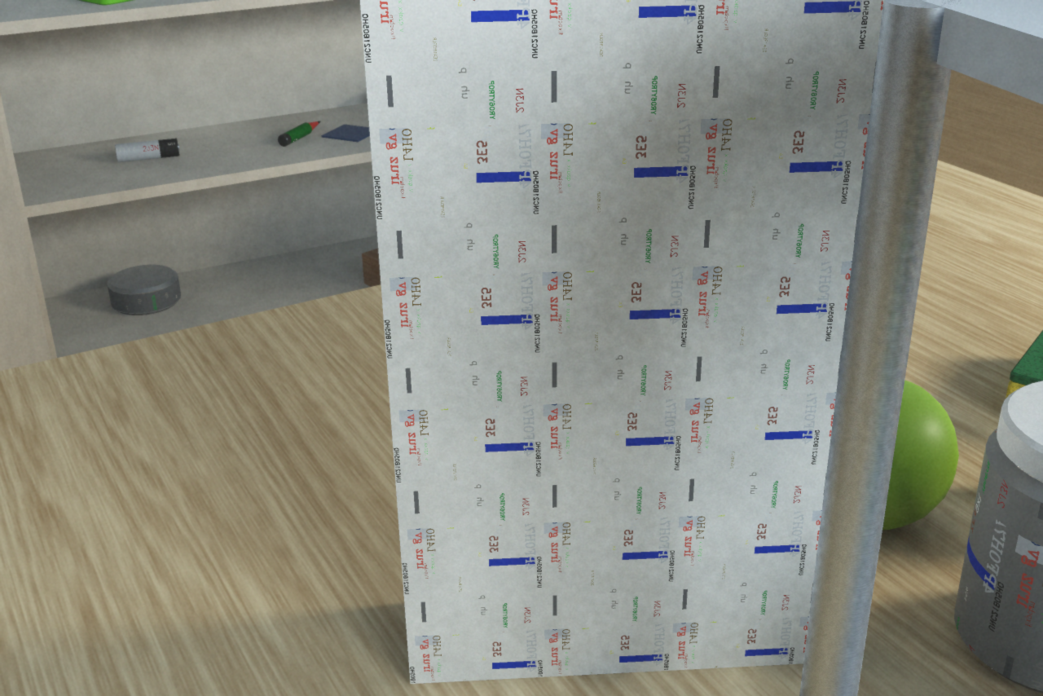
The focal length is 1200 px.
Which is closer: pixel column 889, row 531, pixel column 650, row 599? -> Pixel column 650, row 599, it seems.
Quick one: depth of pixel column 758, row 616? A rough figure will do. -> The depth is 19 inches.
distance camera pixel column 782, row 552
A rough figure will do. -> About 19 inches.
Find the distance between pixel column 723, row 385 and pixel column 814, row 645. A rough figure will do. -> Approximately 4 inches.
Estimate the distance between the camera and pixel column 814, row 645. A rough figure will do. -> The camera is 15 inches from pixel column 814, row 645.
How far off is pixel column 504, row 119 from whoever took this picture? A rough figure will do. -> Approximately 15 inches.
